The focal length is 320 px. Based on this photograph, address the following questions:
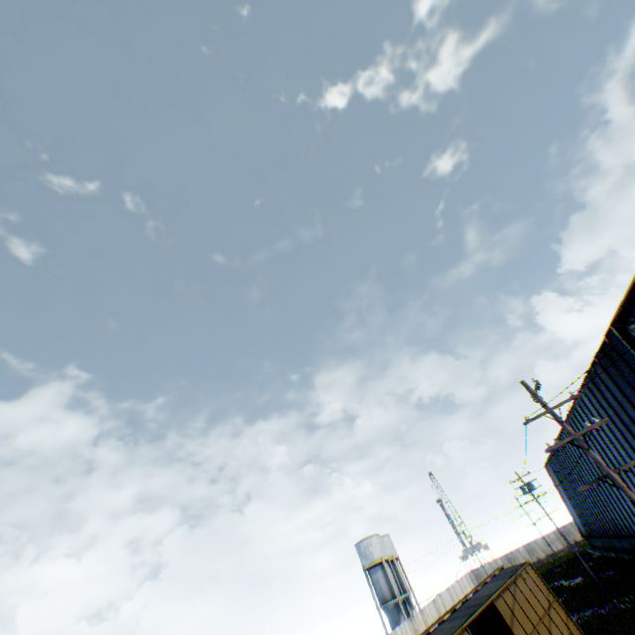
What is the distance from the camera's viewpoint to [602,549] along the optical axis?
3906 cm

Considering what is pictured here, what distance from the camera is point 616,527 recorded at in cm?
3027

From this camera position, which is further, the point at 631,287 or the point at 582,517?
the point at 582,517

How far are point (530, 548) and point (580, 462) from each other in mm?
42828

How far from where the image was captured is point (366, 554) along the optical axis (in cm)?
4659

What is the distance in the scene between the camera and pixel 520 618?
13930mm

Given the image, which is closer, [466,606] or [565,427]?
[565,427]

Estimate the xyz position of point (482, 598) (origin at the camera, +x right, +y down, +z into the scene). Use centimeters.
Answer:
(730, 1242, 1402)

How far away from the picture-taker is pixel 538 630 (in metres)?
13.9

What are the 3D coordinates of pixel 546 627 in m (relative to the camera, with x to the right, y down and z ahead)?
(10.32, 13.98, 14.32)

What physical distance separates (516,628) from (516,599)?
1427 mm

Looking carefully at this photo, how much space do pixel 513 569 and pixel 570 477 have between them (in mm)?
32074

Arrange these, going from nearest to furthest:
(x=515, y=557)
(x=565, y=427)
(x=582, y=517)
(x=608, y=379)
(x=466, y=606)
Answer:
(x=565, y=427)
(x=466, y=606)
(x=608, y=379)
(x=582, y=517)
(x=515, y=557)

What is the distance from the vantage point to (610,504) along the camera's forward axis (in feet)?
95.9

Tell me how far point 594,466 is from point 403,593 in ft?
107

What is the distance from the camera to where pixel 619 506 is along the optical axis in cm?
2753

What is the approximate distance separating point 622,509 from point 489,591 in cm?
2196

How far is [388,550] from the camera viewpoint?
167ft

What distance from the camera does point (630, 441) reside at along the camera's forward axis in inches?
824

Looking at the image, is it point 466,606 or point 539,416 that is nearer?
point 539,416

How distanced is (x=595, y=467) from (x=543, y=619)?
2124 cm

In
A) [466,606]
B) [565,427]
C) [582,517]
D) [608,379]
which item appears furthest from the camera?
[582,517]

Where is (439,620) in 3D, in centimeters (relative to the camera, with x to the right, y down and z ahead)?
(507, 1264, 1324)
